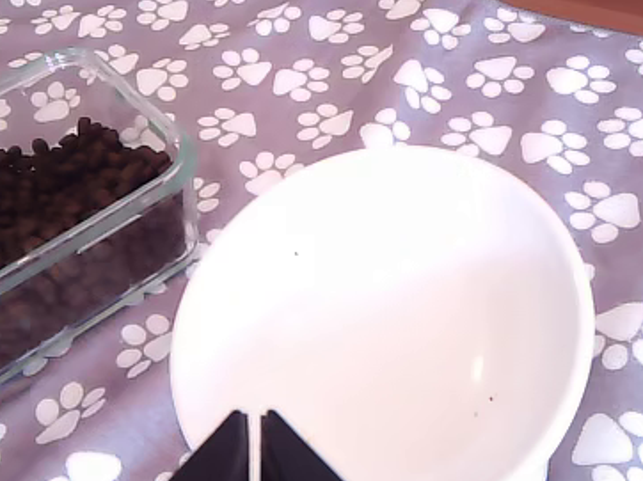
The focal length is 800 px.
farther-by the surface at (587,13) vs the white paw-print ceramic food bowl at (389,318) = 18.4 centimetres
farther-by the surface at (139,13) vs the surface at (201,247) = 13.5 centimetres
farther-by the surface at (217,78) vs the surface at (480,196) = 19.0 centimetres
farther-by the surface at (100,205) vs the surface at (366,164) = 4.9 centimetres
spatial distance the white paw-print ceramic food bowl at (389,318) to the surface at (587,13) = 26.7 centimetres
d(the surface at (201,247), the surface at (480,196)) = 15.1 centimetres
